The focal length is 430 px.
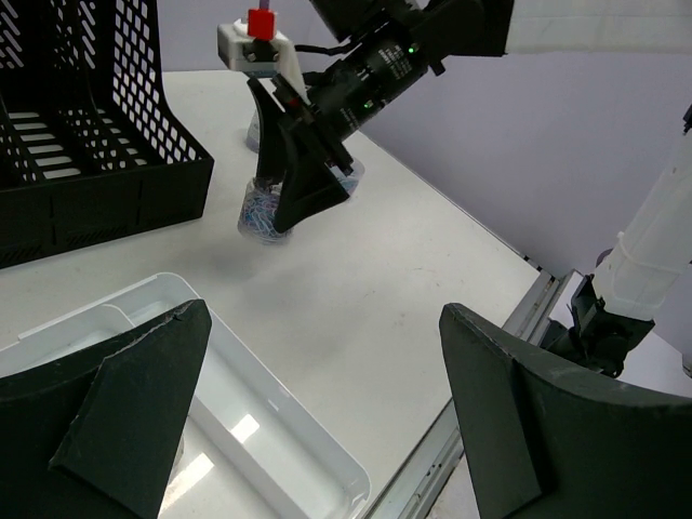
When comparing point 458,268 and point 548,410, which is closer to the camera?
point 548,410

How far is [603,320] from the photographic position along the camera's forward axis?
482mm

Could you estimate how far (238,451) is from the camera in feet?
1.081

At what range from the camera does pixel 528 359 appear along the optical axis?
9.0cm

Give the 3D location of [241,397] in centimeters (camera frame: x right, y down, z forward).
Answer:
(-8.8, 12.3, 38.9)

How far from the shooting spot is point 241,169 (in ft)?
2.066

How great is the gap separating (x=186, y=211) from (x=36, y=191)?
0.169 m

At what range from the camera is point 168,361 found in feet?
0.380

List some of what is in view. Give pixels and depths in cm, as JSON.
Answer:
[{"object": "black file holder", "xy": [97, 184], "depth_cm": 39.2}, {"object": "tub", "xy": [263, 216], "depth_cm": 43.0}]

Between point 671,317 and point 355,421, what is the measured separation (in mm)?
644

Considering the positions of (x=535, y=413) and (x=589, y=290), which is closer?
(x=535, y=413)

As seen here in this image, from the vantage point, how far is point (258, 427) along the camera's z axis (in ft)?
1.232

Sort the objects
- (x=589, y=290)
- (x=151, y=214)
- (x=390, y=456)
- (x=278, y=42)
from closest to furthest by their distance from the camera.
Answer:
1. (x=278, y=42)
2. (x=390, y=456)
3. (x=151, y=214)
4. (x=589, y=290)

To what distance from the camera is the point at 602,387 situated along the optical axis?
0.237 feet

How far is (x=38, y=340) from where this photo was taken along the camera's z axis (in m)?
0.326

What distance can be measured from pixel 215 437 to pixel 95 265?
0.218 m

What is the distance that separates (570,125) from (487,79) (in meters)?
0.166

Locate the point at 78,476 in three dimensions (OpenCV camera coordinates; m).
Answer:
(-0.048, 0.039, 0.077)
